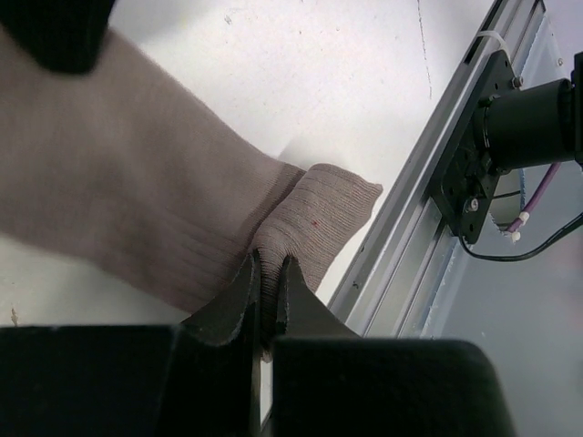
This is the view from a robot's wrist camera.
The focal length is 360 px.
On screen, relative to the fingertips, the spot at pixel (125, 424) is lower.
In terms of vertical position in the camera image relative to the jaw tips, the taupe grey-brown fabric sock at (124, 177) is further up.
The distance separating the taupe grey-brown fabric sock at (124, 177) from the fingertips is 6.7 centimeters.
